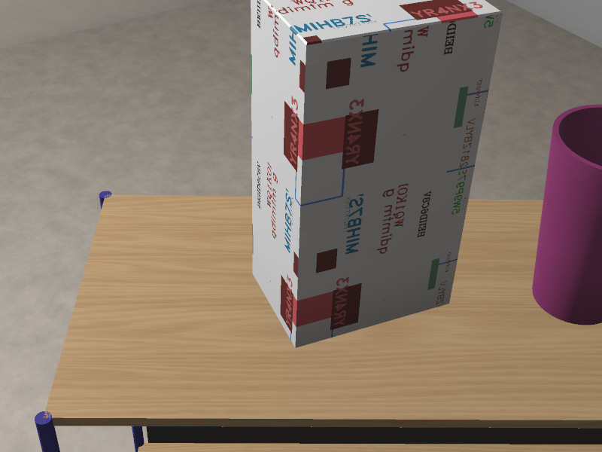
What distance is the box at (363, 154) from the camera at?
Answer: Approximately 0.401 m.
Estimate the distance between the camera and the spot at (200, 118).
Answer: Approximately 2.839 m.
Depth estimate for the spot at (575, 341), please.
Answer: Approximately 0.473 m.
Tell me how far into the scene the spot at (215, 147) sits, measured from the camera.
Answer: Approximately 2.703 m.
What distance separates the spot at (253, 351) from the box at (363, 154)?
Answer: Approximately 0.129 m.
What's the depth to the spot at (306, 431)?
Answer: Approximately 1.378 m.
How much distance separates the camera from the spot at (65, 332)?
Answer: Approximately 2.037 m.
